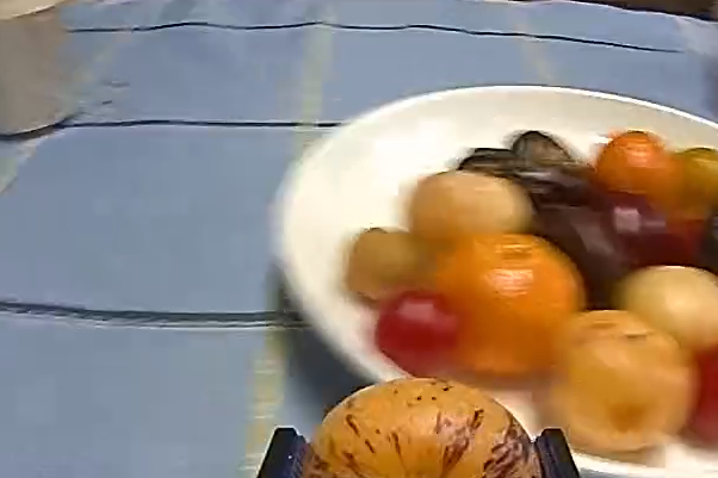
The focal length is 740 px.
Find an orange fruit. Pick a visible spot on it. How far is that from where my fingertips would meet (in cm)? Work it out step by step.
Where the fingertips would meet: at (420, 453), depth ≈ 13.1 cm
Orange fruit: at (513, 293), depth ≈ 21.8 cm
Ahead = object depth - fingertip depth = 21.8 - 13.1 = 8.7 cm
Right of the fingertips ≈ 2.8 cm
Down from the fingertips ≈ -2.5 cm
Total distance = √(ahead² + right² + down²) = √(8.7² + 2.8² + (-2.5)²) = 9.5 cm
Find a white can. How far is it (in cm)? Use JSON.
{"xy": [16, 35], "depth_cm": 33.7}
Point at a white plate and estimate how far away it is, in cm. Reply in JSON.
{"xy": [354, 180], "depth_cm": 30.5}
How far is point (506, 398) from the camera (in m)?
0.228
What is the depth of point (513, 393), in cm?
23.0
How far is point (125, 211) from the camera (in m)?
0.317
